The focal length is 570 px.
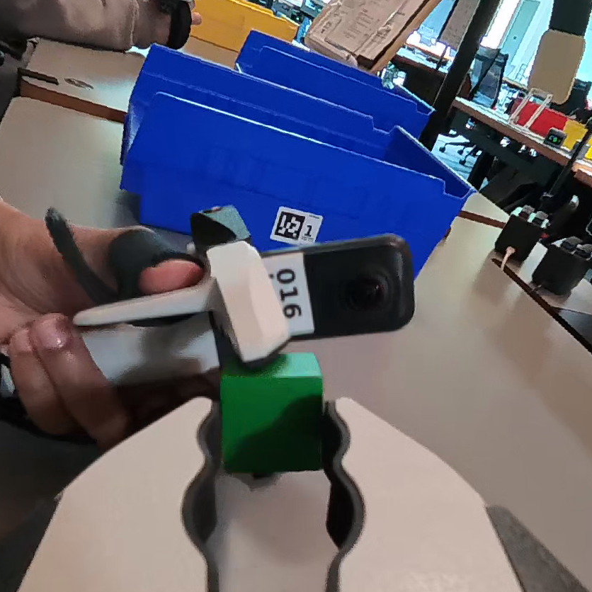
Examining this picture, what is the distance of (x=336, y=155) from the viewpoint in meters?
0.50

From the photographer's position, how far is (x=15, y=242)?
0.24 meters

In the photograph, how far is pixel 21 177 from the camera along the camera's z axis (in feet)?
1.68

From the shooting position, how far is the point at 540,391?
0.48 m

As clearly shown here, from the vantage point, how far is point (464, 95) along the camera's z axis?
15.437 feet

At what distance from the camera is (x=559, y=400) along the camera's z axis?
0.47 metres

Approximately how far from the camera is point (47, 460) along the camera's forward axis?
24.0 centimetres
